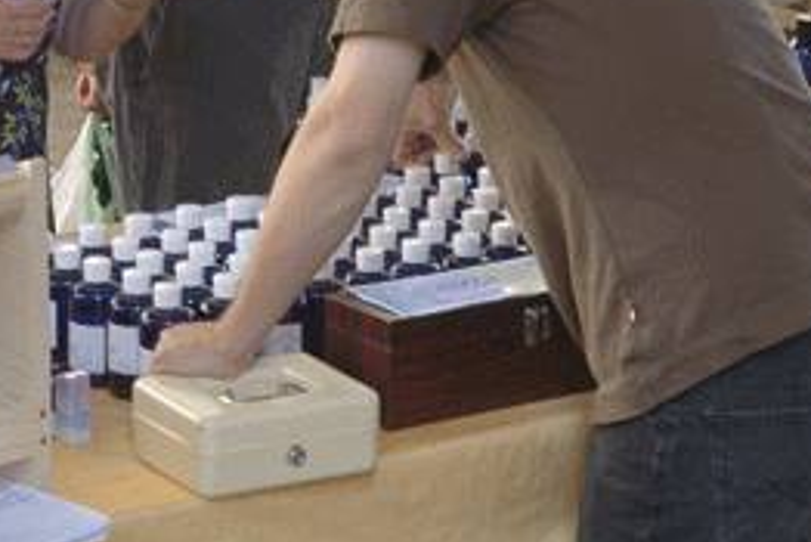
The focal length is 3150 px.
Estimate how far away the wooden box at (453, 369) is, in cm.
313.3
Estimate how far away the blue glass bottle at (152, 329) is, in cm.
312.9
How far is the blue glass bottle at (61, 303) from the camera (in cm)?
317.4
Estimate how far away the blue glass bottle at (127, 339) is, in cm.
313.9
